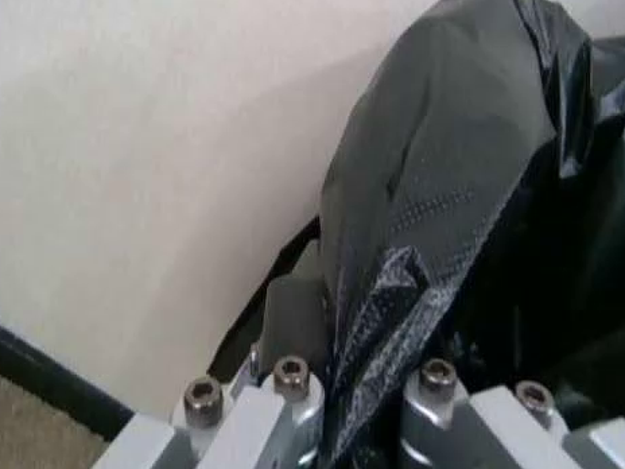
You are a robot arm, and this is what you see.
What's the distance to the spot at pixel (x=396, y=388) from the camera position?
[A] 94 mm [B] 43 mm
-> A
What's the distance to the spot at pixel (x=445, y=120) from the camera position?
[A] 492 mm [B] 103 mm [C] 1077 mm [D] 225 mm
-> B
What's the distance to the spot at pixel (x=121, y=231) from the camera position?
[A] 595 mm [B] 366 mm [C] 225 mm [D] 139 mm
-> B
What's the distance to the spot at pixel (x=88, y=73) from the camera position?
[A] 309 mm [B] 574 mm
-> A
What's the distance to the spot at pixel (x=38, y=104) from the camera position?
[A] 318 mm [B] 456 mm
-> A
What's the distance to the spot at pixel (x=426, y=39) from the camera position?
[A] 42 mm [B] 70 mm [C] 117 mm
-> C
